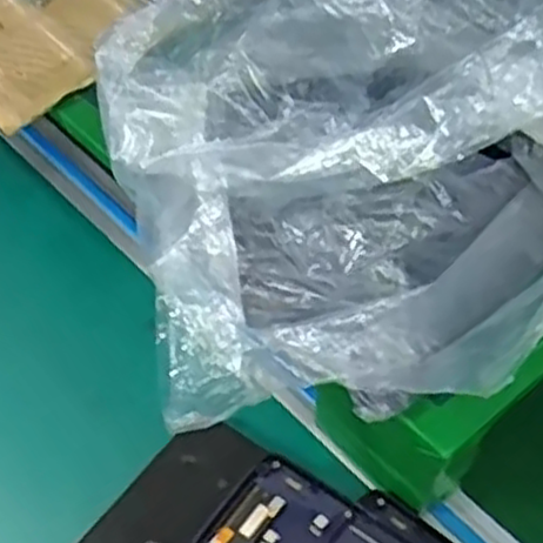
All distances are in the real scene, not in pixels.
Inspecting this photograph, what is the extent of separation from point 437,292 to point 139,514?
0.722ft

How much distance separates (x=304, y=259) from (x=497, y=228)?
97 mm

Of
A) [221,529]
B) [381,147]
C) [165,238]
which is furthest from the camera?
[221,529]

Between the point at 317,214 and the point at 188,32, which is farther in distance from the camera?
the point at 317,214

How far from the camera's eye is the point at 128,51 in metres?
0.394

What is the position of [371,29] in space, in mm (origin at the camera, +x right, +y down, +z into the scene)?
(39, -94, 345)

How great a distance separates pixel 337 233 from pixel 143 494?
0.200 meters

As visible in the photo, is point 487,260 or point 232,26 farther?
point 487,260

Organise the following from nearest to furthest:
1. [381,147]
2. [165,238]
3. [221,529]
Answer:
[381,147], [165,238], [221,529]

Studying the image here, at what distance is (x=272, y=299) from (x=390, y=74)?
0.144 metres

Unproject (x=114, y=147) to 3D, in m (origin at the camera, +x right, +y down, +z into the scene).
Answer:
(-0.073, -0.058, 0.400)

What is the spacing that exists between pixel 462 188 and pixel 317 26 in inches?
4.97

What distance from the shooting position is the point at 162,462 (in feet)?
1.690

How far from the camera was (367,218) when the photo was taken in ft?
1.422

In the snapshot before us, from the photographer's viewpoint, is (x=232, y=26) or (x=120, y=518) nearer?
(x=232, y=26)

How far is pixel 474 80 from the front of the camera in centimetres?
34.5

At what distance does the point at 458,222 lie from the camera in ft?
1.437

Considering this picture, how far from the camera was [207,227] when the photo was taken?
0.420 m

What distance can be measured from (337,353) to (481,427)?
85 mm

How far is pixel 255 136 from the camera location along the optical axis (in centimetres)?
38.2

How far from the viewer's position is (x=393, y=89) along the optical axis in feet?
1.164

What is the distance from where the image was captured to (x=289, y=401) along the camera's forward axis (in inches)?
21.41

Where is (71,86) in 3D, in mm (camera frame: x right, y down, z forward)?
(-138, -127, 590)
